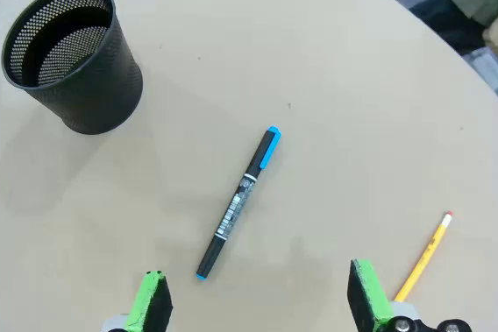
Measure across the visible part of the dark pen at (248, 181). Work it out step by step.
Physical span ≈ 13.2 cm
Endpoints: (198, 278), (276, 128)
Apparent span = √((276 - 198)² + (278 - 128)²) = 169 px
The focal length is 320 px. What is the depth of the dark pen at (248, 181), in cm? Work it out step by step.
Distance from the camera = focal length × physical span / apparent span = 320 × 13.2 / 169 = 25.0 cm
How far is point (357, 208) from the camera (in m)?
0.26
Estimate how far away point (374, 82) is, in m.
0.28
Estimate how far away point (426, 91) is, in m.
0.29
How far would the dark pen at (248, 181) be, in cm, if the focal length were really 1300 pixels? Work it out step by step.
Distance from the camera = focal length × physical span / apparent span = 1300 × 13.2 / 169 = 101.5 cm
